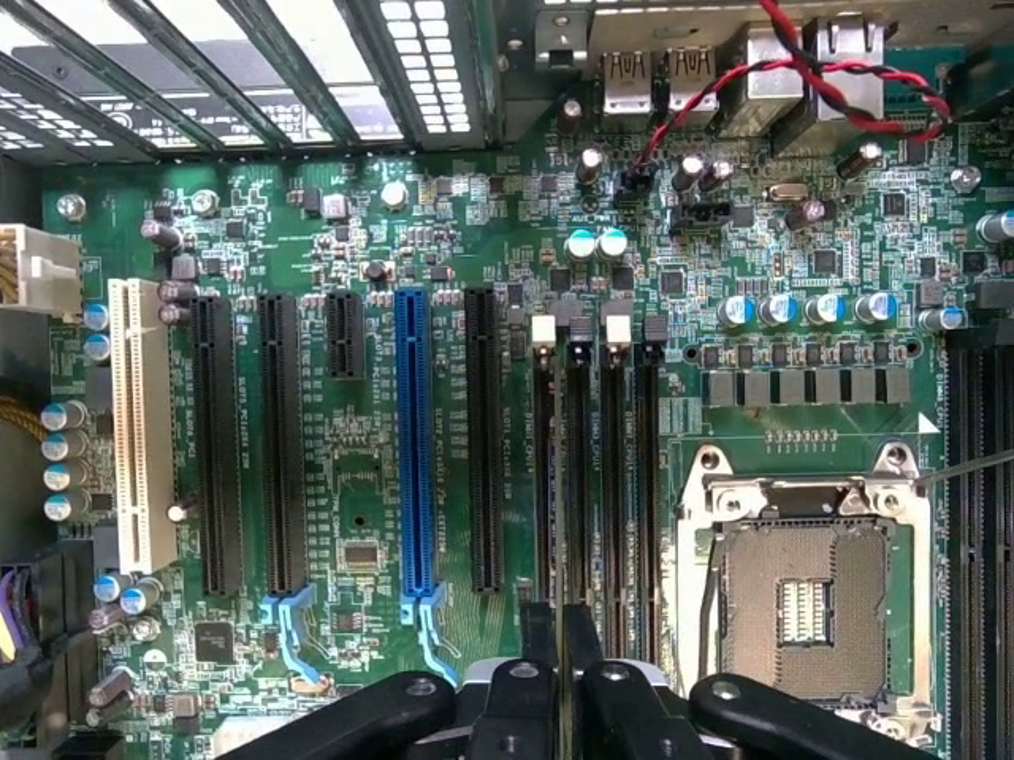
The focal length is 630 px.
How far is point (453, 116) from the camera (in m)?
0.165
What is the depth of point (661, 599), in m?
0.190
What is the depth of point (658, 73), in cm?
17.6
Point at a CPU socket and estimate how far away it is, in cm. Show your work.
Location: (800, 602)
Endpoints: (664, 597), (930, 593)
Size in the image = √((930 − 664)² + (597 − 593)²) = 266 px
True size ≈ 8.1 cm
Depth = focal length × true size / size in the image = 630 × 8.1 / 266 = 19.2 cm
